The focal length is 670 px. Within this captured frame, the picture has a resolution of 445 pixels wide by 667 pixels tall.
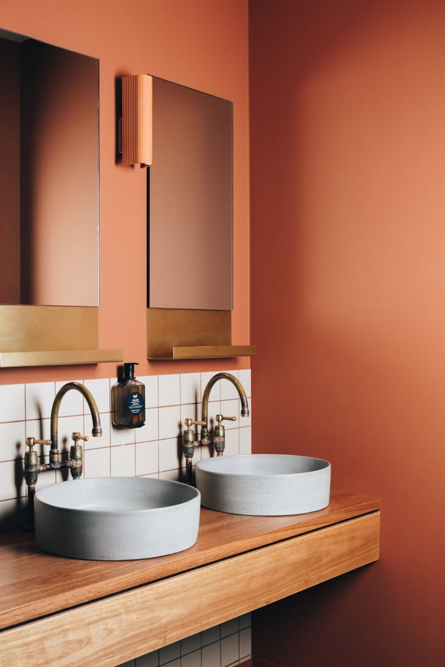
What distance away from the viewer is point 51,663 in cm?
135

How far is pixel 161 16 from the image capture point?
2322 millimetres

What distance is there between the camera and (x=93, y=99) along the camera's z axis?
6.88ft

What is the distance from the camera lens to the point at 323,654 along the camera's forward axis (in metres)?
2.37

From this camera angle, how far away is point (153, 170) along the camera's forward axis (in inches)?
89.9

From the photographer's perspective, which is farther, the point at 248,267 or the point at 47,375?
the point at 248,267

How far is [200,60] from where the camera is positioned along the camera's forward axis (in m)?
2.47

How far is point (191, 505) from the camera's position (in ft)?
5.42

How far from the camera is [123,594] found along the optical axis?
1.48 meters

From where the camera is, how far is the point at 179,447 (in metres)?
2.34

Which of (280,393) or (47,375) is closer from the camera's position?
(47,375)

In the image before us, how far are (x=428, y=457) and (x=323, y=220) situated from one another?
899 millimetres

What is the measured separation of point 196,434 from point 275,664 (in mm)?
930

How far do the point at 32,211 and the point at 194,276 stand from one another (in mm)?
674

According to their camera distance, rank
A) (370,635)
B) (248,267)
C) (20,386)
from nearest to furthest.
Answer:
(20,386) < (370,635) < (248,267)

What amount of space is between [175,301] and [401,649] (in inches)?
53.6

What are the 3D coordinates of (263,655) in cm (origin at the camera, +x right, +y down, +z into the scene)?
(16, 123, 256)

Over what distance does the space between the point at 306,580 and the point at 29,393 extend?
96 cm

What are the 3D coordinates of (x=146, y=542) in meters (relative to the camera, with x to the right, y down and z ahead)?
(-0.18, 0.49, 1.58)

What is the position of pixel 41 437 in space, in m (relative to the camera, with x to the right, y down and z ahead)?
(-0.52, 0.30, 1.94)

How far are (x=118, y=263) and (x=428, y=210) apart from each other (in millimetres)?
1006

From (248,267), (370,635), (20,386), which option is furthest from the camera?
(248,267)

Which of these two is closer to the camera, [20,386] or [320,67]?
[20,386]
